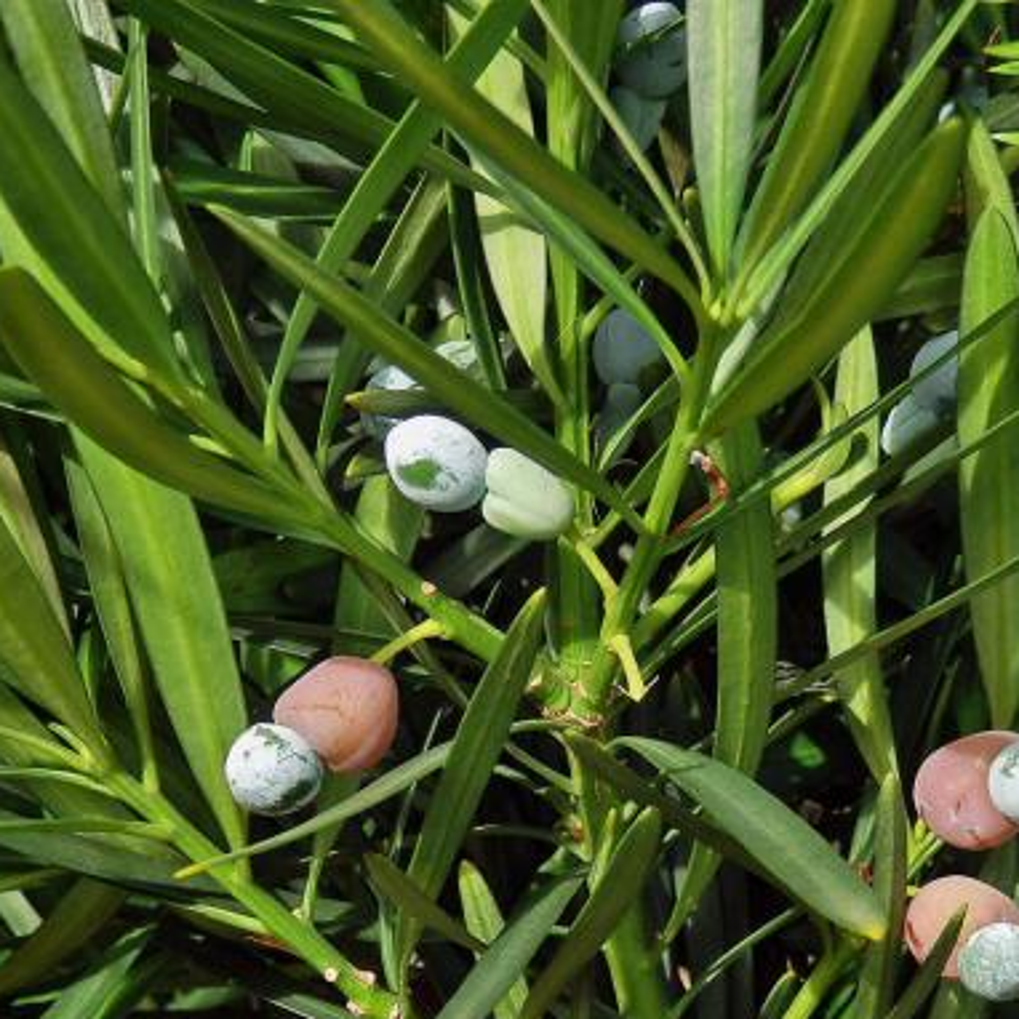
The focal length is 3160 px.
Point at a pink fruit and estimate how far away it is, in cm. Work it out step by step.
Position in the image: (342, 713)
Endpoints: (289, 686), (393, 737)
Apparent span = √((393 - 289)² + (737 - 686)²) = 116 px
True span ≈ 1.2 cm
Depth = focal length × true span / apparent span = 3160 × 1.2 / 116 = 32.7 cm
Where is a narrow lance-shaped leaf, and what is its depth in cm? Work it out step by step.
Position in the image: (1001, 457)
Endpoints: (980, 126), (1006, 724)
Apparent span = √((1006 - 980)² + (724 - 126)²) = 599 px
True span ≈ 6.5 cm
Depth = focal length × true span / apparent span = 3160 × 6.5 / 599 = 34.3 cm
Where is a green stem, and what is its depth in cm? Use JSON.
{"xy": [316, 945], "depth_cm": 34.8}
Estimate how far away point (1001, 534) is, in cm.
35.0
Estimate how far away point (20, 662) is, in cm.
33.9
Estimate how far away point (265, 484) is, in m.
0.32
